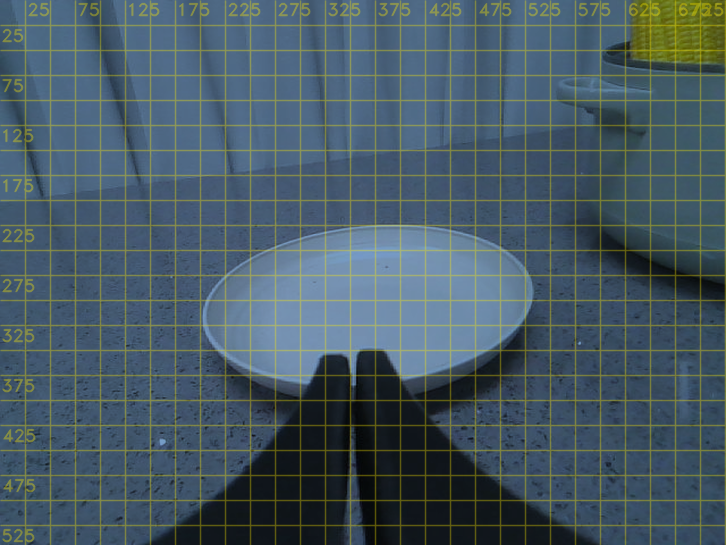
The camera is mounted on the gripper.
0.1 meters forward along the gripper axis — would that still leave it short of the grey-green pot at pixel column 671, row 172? Yes.
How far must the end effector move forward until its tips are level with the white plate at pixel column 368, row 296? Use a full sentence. Depth-wise, along the approach, the white plate at pixel column 368, row 296 lies in front of the fingers by 0.227 meters.
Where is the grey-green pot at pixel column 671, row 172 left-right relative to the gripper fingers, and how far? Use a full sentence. The lateral offset of the grey-green pot at pixel column 671, row 172 from the gripper fingertips is 0.190 meters right.
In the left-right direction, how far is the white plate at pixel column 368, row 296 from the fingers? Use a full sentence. Measured sideways from the fingers, the position of the white plate at pixel column 368, row 296 is 0.017 meters right.
